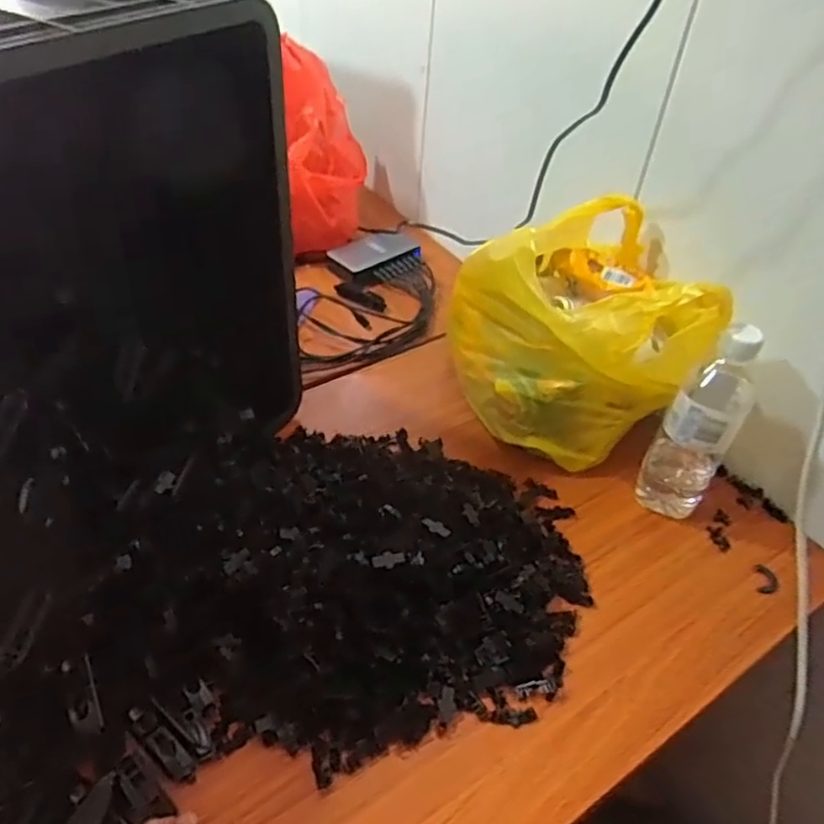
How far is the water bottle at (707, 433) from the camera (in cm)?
61.3
